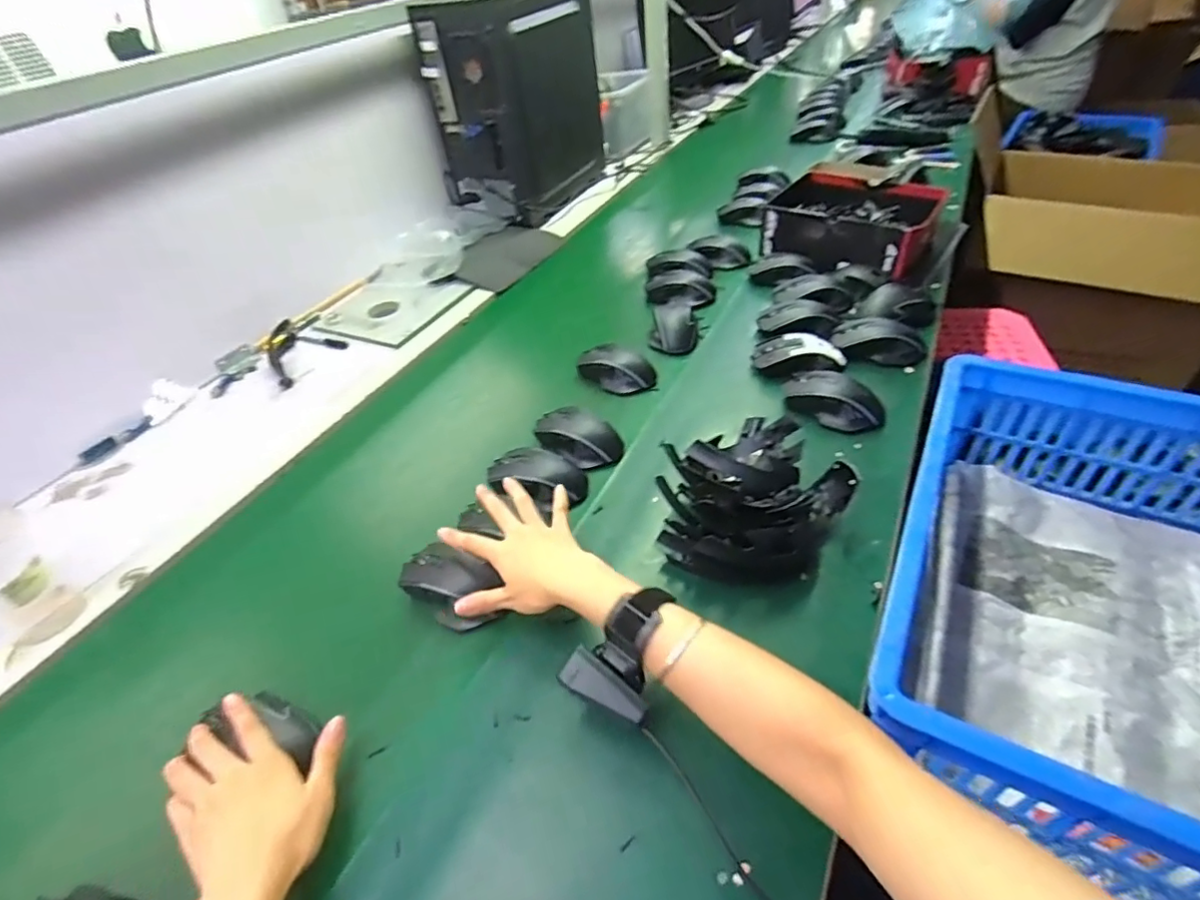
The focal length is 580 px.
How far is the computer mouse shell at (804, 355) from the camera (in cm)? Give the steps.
Endpoints: (751, 367), (844, 355)
True size: about 12.3 cm
Apparent size = sqrt((844 - 751)^2 + (367 - 355)^2) = 94 px
Distance = focal length * true size / apparent size = 580 * 12.3 / 94 = 75.9 cm
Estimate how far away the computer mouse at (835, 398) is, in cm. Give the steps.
Endpoints: (790, 379), (884, 425)
True size: about 12.6 cm
Apparent size = sqrt((884 - 790)^2 + (425 - 379)^2) = 105 px
Distance = focal length * true size / apparent size = 580 * 12.6 / 105 = 69.6 cm
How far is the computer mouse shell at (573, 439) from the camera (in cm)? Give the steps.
Endpoints: (541, 416), (621, 459)
True size: about 11.0 cm
Apparent size = sqrt((621 - 541)^2 + (459 - 416)^2) = 91 px
Distance = focal length * true size / apparent size = 580 * 11.0 / 91 = 70.1 cm
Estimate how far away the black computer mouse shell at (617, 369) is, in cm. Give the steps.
Endpoints: (578, 357), (656, 384)
True size: about 11.5 cm
Apparent size = sqrt((656 - 578)^2 + (384 - 357)^2) = 83 px
Distance = focal length * true size / apparent size = 580 * 11.5 / 83 = 80.4 cm
